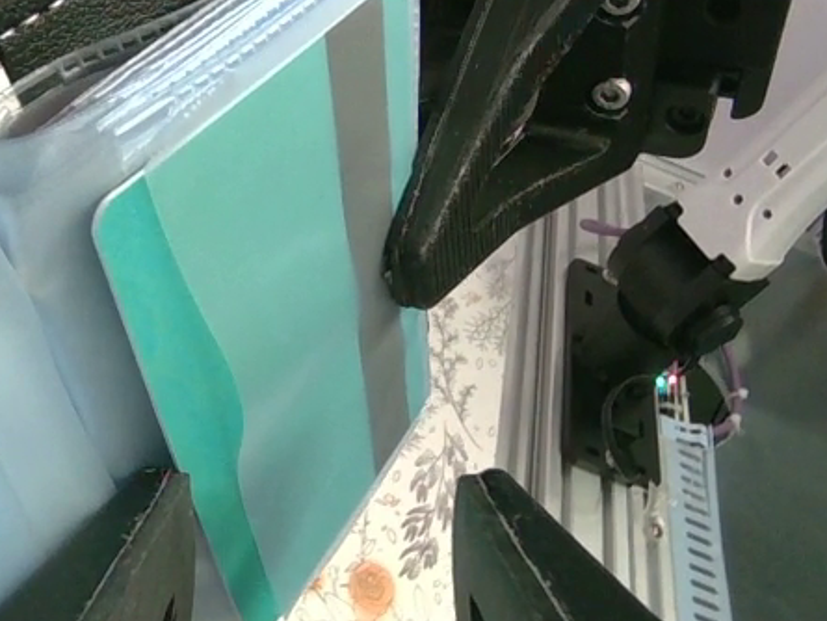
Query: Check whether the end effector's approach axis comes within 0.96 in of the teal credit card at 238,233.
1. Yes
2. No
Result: 2
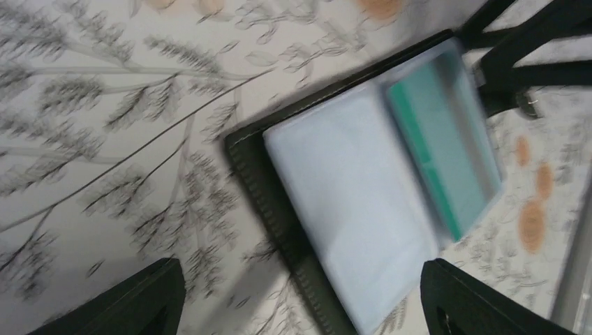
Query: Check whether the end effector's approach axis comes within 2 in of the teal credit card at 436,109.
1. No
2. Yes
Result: 1
